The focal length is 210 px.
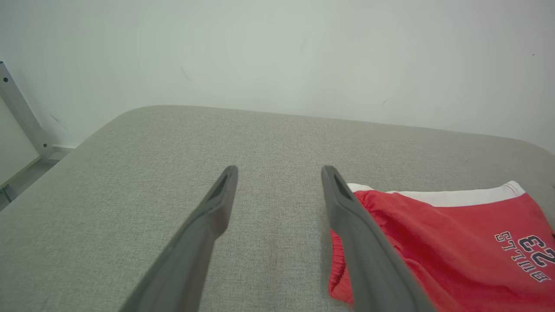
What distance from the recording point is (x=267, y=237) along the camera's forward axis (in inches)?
8.30

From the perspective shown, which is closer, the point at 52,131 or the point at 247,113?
the point at 247,113

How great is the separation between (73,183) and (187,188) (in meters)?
0.146

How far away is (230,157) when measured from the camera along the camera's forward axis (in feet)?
0.988

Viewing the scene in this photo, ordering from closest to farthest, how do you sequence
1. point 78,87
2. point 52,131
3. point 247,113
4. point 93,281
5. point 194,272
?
point 194,272 < point 93,281 < point 247,113 < point 78,87 < point 52,131

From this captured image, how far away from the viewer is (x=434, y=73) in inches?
22.13

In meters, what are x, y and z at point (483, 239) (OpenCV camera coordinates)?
(0.221, 0.096, 0.217)

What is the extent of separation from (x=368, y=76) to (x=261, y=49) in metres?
0.292

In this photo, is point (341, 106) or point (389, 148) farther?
point (341, 106)

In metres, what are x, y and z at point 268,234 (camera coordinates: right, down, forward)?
(-0.008, 0.085, 0.213)

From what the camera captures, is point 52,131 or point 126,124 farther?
point 52,131

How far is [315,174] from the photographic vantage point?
0.930 feet

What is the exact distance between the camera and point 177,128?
0.361 meters

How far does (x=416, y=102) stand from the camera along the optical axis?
608mm

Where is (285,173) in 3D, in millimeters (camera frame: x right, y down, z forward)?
(11, 31, 282)

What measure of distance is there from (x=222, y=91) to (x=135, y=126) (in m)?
0.271

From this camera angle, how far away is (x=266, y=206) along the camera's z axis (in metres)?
0.238

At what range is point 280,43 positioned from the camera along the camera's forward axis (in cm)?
52.1

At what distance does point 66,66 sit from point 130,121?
15.20 inches

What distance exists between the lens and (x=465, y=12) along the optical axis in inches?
18.90

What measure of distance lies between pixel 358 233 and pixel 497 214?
306 mm

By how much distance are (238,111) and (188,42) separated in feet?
0.789

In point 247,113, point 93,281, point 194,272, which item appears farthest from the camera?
point 247,113
